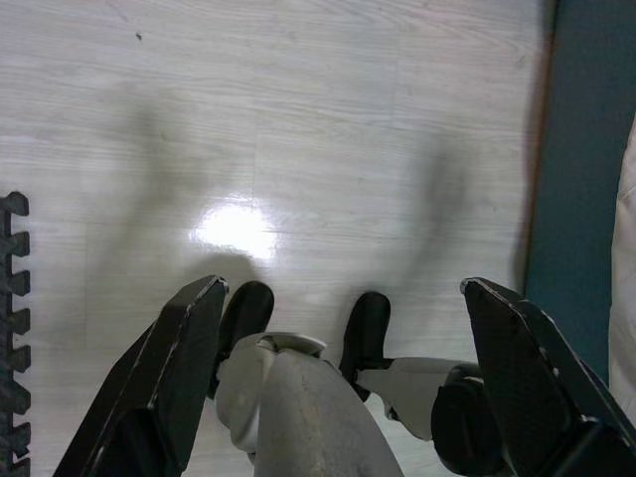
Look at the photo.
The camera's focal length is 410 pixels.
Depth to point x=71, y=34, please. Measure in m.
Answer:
around 0.550 meters
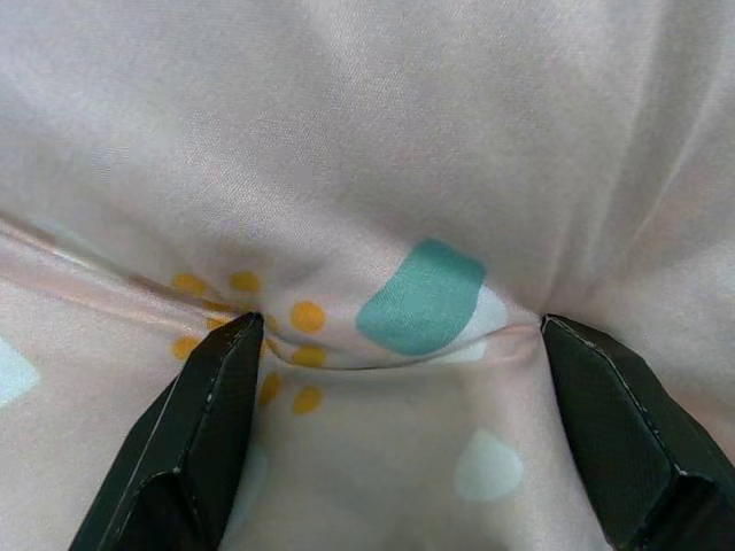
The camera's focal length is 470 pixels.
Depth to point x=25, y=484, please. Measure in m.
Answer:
around 0.082 meters
